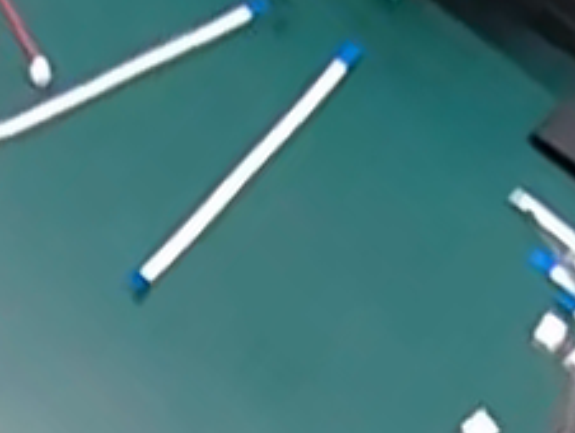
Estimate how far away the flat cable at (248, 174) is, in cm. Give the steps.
Edge pixels: (359, 47), (133, 292)
Physical size ≈ 10.2 cm
Apparent size = √((359 − 133)² + (292 − 47)²) = 333 px
Focal length ≈ 1670 px
Depth = focal length × physical size ÷ apparent size = 1670 × 10.2 ÷ 333 = 51.2 cm
